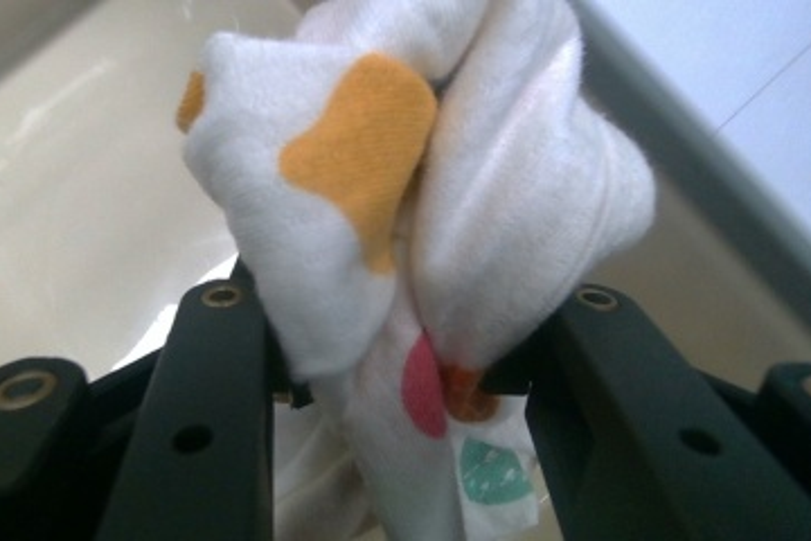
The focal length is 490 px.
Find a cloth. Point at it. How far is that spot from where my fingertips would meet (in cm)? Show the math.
Where the fingertips would meet: pixel (371, 249), depth ≈ 10.8 cm
Cloth: pixel (411, 163), depth ≈ 7.4 cm
Ahead = object depth - fingertip depth = 7.4 - 10.8 = -3.4 cm
Right of the fingertips ≈ 0.5 cm
Down from the fingertips ≈ -1.2 cm
Total distance = sqrt(ahead^2 + right^2 + down^2) = sqrt((-3.4)^2 + 0.5^2 + (-1.2)^2) = 3.6 cm
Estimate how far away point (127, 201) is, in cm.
17.2
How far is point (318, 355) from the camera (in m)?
0.075
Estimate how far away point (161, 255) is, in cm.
17.0
